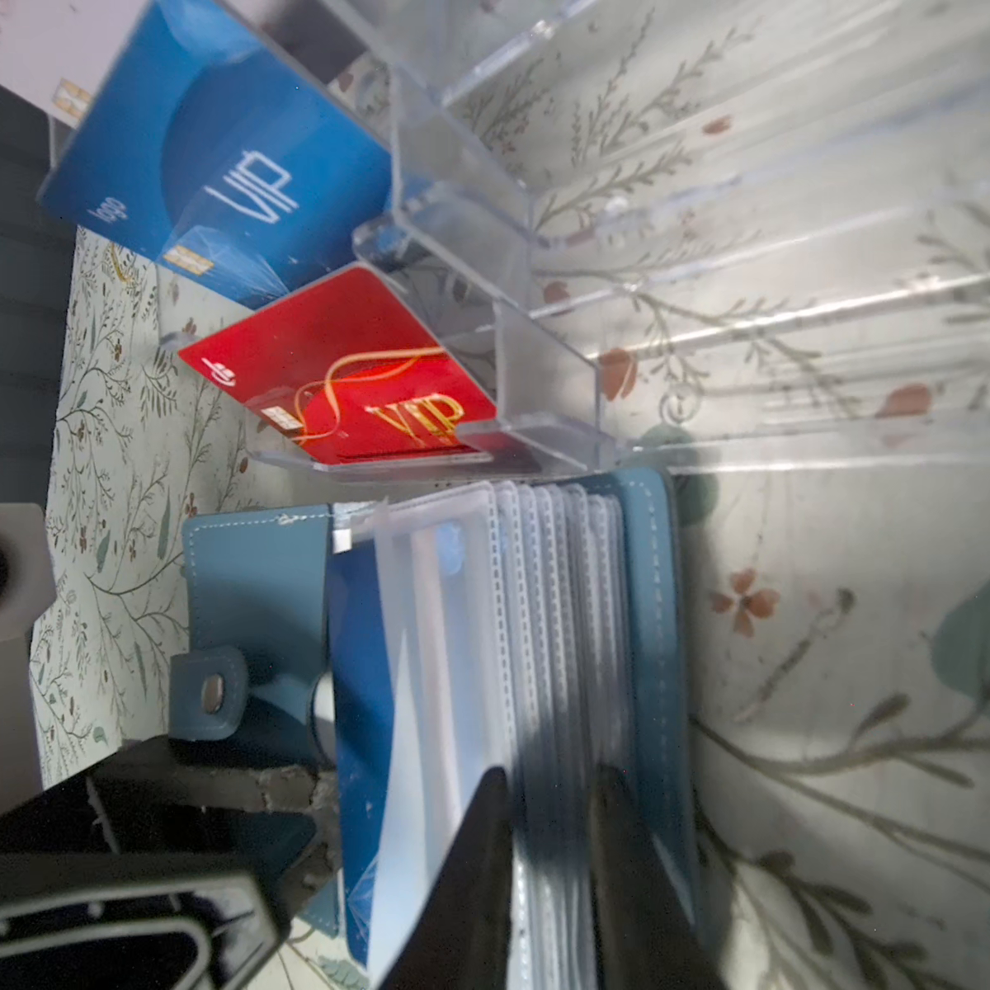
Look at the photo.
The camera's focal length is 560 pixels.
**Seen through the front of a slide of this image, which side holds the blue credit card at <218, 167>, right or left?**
left

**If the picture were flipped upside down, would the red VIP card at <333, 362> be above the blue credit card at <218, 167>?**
yes

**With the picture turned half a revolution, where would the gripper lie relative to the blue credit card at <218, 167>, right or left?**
left

